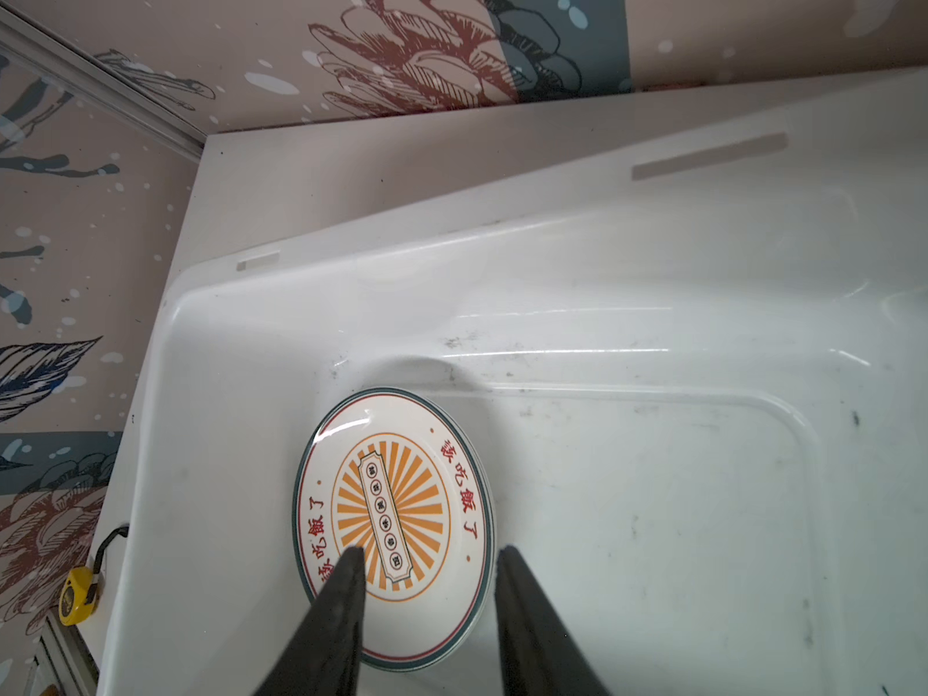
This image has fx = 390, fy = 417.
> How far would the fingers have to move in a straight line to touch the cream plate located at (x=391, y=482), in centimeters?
21.4 centimetres
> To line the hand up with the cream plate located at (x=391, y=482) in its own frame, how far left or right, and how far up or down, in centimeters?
2.7 centimetres to the left, 13.8 centimetres down
